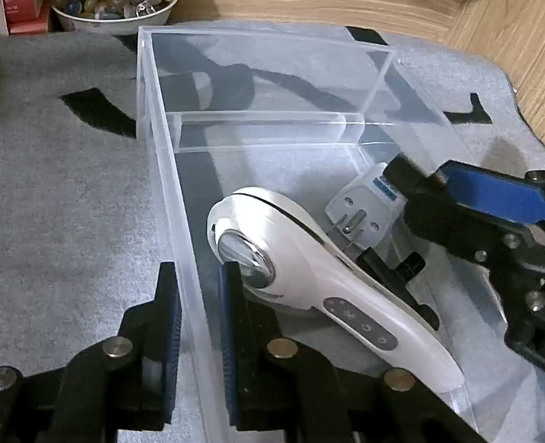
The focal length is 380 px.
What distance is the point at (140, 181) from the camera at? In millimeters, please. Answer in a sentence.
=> By my estimate, the point at (140, 181) is 201 mm from the camera.
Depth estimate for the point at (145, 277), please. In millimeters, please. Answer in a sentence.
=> Looking through the camera, the point at (145, 277) is about 173 mm away.
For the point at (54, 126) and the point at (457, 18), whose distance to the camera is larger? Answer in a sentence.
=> Of the two, the point at (54, 126) and the point at (457, 18), the farther is the point at (457, 18).
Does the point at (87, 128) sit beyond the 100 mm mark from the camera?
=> yes
